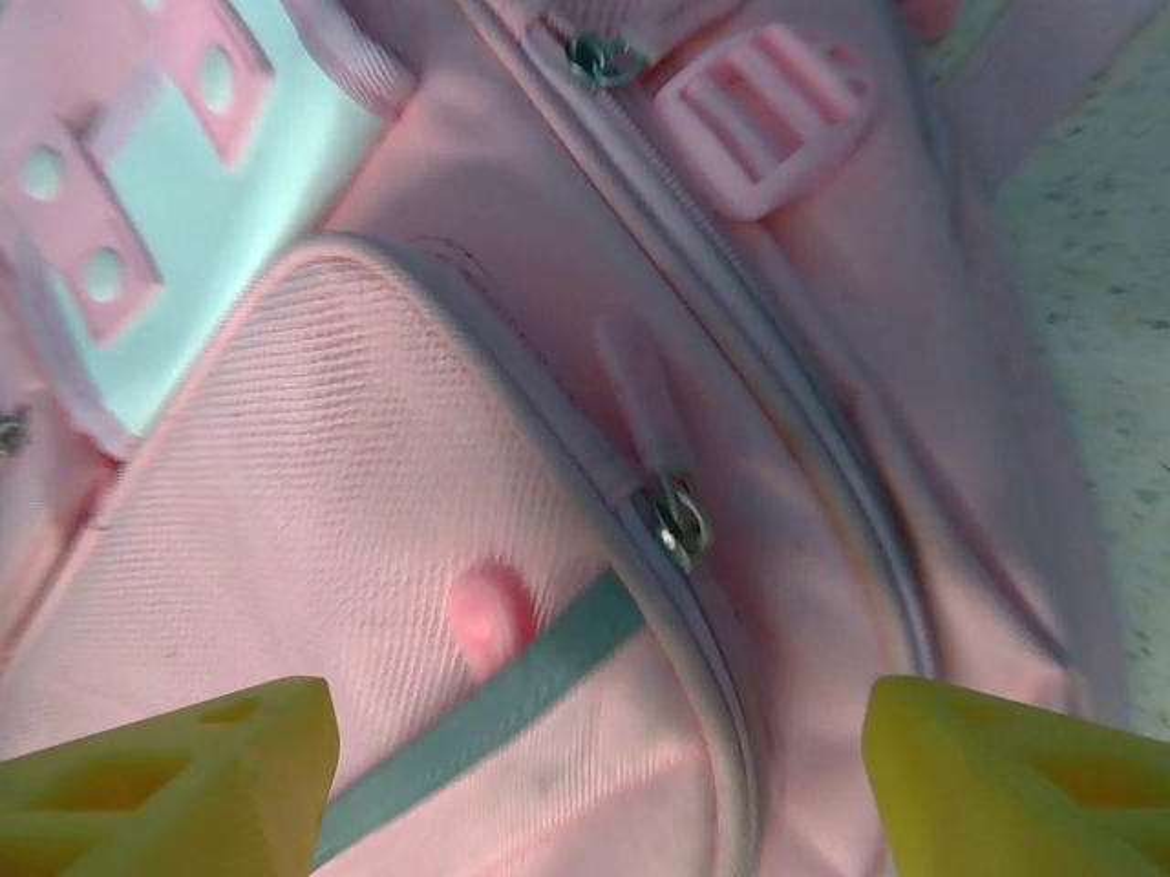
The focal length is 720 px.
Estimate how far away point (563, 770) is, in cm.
11.8
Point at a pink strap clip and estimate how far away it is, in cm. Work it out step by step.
Position in the image: (770, 110)
Edge pixels: (726, 40), (819, 180)
Size in pixels = sqrt((819 - 726)**2 + (180 - 40)**2) = 168 px
True size ~ 3.3 cm
Distance = focal length * true size / size in pixels = 720 * 3.3 / 168 = 14.1 cm
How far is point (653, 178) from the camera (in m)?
0.130
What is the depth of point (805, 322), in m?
0.129
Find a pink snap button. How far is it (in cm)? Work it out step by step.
Position in the image: (489, 611)
Edge pixels: (469, 570), (511, 659)
Size in pixels = sqrt((511 - 469)**2 + (659 - 570)**2) = 98 px
True size ~ 1.6 cm
Distance = focal length * true size / size in pixels = 720 * 1.6 / 98 = 11.8 cm
